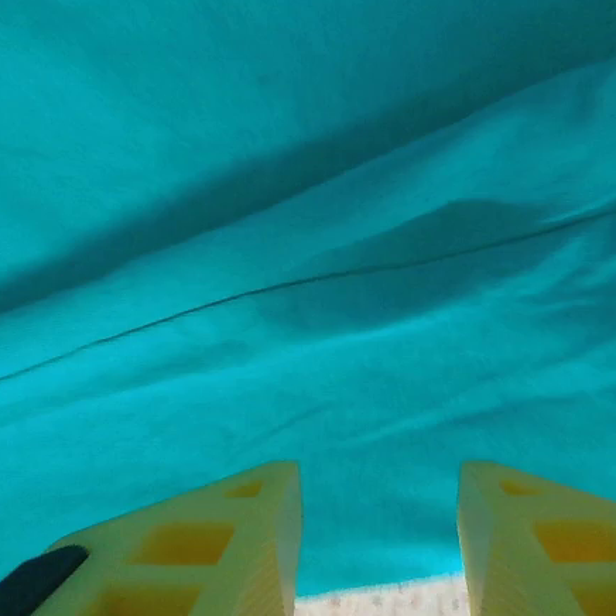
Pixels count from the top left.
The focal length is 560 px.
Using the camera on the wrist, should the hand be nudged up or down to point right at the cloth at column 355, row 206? That's a move up.
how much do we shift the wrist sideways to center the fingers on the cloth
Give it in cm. Probably 0.5 cm to the left.
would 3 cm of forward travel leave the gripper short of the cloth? Yes
